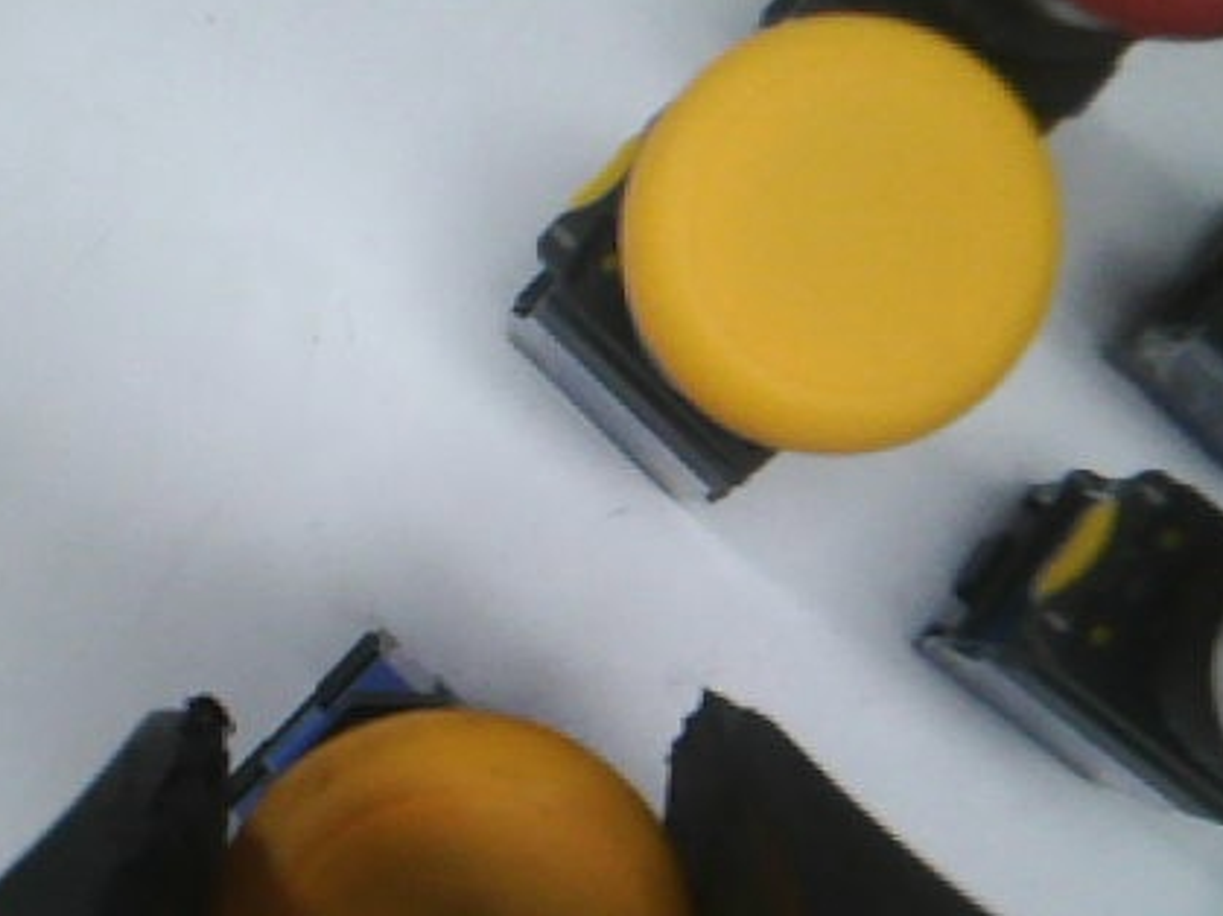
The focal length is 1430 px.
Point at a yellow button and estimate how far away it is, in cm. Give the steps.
Pixel: (842, 202)
Edges: (620, 233), (1058, 233)
Size in the image = 1058 - 620 = 438 px
Real size ≈ 3.8 cm
Depth = focal length · real size / size in the image = 1430 · 3.8 / 438 = 12.4 cm
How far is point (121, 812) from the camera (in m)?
0.10
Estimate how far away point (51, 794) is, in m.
0.19
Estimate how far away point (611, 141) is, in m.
0.20
